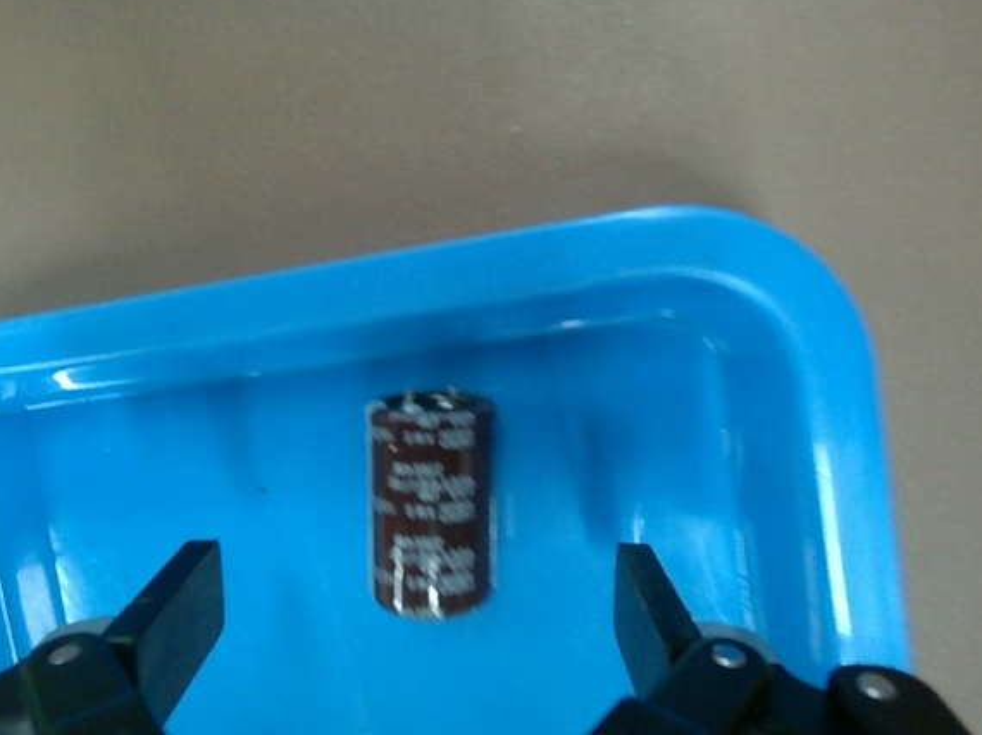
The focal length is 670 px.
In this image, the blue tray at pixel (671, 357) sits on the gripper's right.
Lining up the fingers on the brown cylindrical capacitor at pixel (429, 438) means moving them 0 cm right and 4 cm up.
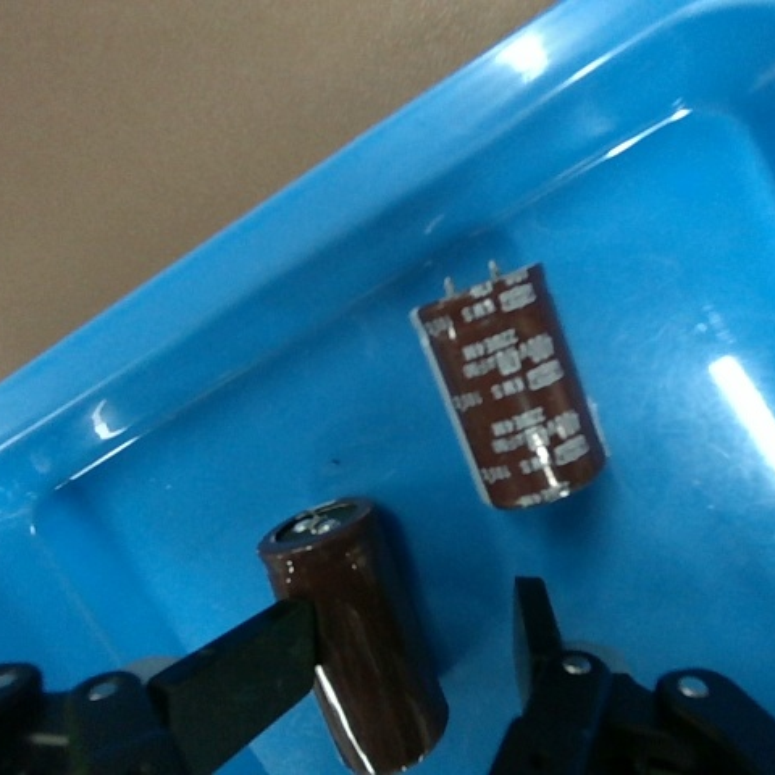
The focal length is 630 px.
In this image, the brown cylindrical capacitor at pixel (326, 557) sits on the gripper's left.
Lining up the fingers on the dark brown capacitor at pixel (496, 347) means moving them 2 cm right and 7 cm up.
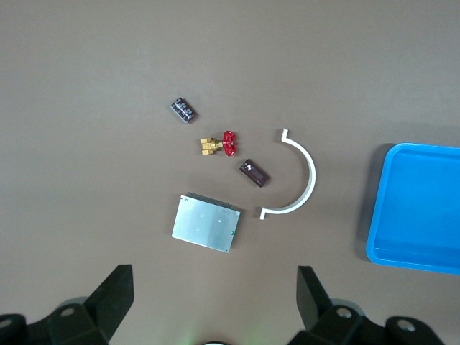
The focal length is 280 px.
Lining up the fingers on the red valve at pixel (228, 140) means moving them 0 cm right and 10 cm up.
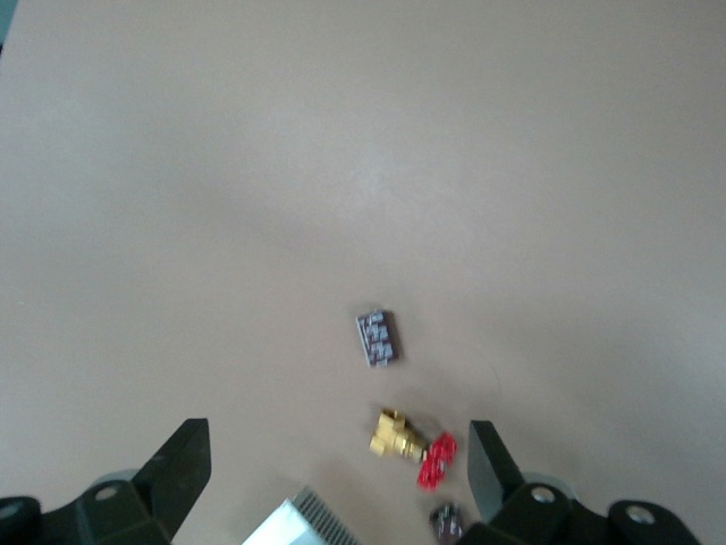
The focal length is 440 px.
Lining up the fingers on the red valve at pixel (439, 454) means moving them 7 cm right and 10 cm down.
